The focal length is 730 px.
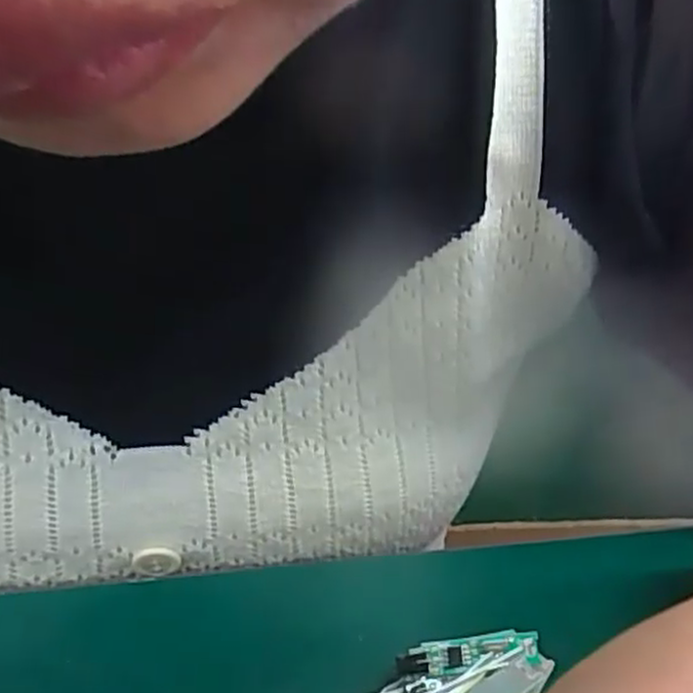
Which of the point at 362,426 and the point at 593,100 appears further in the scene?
the point at 362,426

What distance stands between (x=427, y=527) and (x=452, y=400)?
5.2 centimetres

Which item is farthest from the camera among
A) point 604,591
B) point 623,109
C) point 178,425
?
point 604,591

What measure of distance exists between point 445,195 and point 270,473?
0.331 feet

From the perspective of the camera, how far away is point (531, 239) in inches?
8.92

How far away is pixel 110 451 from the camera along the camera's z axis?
0.22 meters

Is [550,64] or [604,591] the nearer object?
[550,64]

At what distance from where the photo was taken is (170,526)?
22.9cm

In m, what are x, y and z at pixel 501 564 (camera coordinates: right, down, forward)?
(0.062, 0.087, 0.291)

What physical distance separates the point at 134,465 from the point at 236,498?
1.31 inches

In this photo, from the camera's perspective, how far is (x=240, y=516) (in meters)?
0.23

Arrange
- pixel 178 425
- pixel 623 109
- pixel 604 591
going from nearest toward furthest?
pixel 623 109, pixel 178 425, pixel 604 591

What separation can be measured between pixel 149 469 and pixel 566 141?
0.517 feet

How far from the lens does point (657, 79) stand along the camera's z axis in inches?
7.78

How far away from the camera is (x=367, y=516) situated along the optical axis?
0.790 ft

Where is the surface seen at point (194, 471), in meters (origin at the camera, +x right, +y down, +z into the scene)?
(-0.047, 0.039, 0.226)

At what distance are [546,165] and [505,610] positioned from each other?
0.17 metres

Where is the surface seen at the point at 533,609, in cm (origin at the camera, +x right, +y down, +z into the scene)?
(7.0, 9.9, 27.4)

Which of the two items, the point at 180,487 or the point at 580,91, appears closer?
the point at 580,91

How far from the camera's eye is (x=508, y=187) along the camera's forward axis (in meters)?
0.22

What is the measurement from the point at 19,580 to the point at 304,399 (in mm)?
107

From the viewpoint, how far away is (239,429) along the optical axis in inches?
8.82

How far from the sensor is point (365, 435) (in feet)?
0.76
